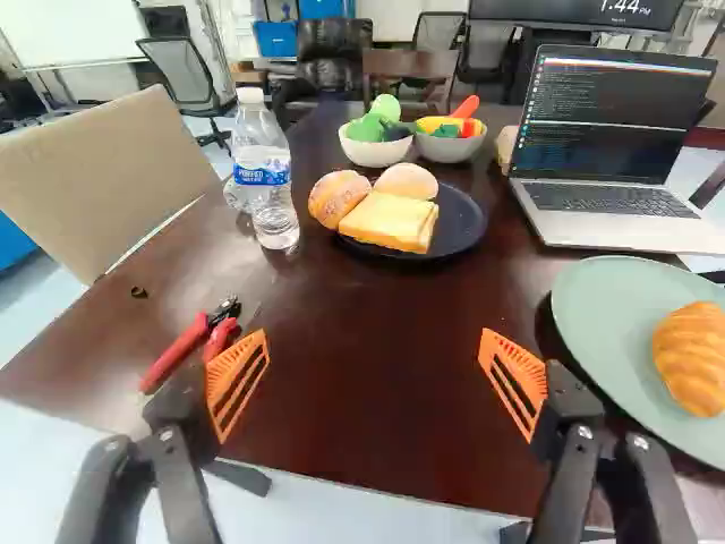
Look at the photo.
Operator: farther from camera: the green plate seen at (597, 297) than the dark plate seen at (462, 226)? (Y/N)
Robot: N
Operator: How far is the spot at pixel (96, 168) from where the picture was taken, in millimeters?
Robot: 495
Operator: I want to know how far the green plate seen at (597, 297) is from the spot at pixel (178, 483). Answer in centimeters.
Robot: 39.6
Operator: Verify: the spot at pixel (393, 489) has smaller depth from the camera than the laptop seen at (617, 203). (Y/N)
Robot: Y
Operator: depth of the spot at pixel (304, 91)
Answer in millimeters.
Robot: 2360
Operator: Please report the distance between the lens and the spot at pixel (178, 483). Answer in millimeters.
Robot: 88
